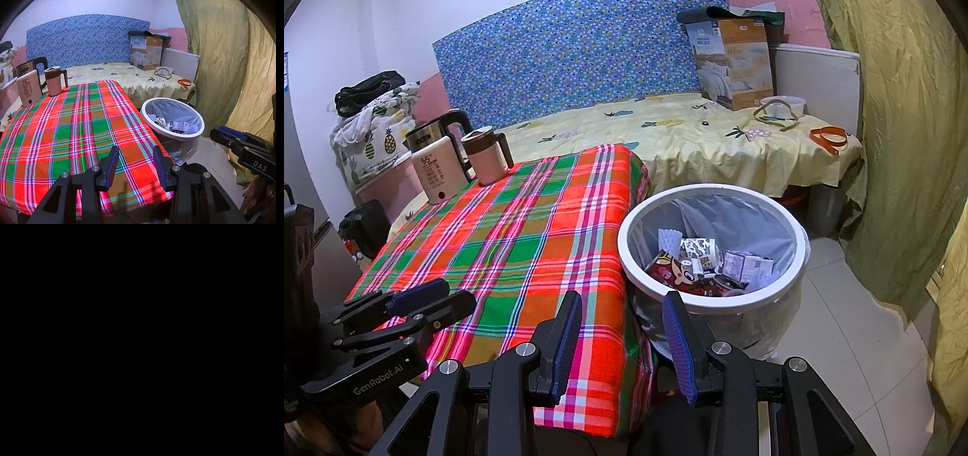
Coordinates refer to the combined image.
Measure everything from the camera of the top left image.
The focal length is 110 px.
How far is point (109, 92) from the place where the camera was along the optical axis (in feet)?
1.459

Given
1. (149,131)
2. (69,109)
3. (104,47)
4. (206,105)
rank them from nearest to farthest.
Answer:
(149,131), (69,109), (206,105), (104,47)

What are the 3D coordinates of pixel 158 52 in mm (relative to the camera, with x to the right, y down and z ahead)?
(303, -959, 1235)

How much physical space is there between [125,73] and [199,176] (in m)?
1.130

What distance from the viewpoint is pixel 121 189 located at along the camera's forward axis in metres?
0.155

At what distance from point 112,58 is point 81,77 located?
0.761 metres

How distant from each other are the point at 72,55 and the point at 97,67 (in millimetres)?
430

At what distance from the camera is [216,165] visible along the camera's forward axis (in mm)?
747

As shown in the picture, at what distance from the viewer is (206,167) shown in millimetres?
742

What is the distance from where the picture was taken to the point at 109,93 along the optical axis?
0.435 meters

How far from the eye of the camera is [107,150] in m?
0.218

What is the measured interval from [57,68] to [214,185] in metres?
0.580

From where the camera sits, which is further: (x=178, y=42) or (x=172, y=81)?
(x=178, y=42)

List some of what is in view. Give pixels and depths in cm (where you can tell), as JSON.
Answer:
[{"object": "brown handle", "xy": [66, 77], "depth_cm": 38.9}, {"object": "steel kettle", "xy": [25, 68]}]

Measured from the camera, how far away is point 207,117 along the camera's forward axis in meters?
0.944

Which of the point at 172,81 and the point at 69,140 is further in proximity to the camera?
the point at 172,81

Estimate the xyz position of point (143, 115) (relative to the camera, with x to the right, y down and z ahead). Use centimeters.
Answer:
(2.1, -1.6, 33.0)

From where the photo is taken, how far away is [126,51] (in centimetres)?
139.9
